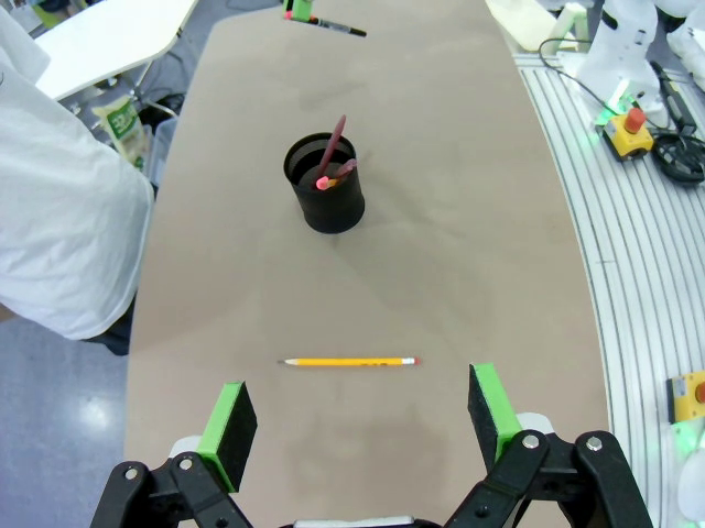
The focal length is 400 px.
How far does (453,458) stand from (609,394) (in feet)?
1.00

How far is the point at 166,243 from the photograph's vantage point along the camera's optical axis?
0.54 metres

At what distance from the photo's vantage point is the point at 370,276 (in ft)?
1.58

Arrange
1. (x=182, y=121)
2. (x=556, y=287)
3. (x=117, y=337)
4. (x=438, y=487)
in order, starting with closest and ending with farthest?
1. (x=438, y=487)
2. (x=556, y=287)
3. (x=182, y=121)
4. (x=117, y=337)

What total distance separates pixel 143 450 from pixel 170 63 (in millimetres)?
2528

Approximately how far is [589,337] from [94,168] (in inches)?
29.86

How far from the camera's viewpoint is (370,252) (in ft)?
1.62

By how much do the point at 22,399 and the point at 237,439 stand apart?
2.26 metres

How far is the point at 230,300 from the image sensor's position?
0.49 m

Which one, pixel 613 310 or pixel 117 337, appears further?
pixel 117 337

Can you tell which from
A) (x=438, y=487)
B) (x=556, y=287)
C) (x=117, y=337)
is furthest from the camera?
(x=117, y=337)

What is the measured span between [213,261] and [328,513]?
1.149 ft

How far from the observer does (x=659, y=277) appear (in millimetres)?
559

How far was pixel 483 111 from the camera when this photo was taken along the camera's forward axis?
55.9 cm

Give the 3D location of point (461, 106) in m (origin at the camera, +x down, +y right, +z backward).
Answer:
(-0.260, 0.164, -0.566)

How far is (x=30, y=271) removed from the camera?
467 mm

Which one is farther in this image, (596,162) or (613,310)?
(596,162)

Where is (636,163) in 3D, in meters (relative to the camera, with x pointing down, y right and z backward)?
(-0.225, 0.568, -0.646)

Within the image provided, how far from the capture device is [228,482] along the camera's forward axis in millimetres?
107

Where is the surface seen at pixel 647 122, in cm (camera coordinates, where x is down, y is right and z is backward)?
(-32.5, 62.5, -64.9)

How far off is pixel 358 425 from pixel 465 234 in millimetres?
263

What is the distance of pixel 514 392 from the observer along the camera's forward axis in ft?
1.34

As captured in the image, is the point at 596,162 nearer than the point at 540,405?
No
